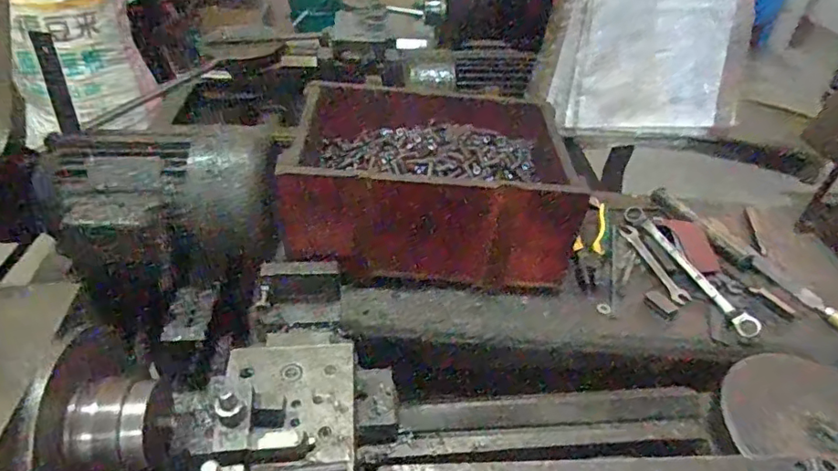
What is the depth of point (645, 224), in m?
0.725
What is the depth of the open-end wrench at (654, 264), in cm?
75.1
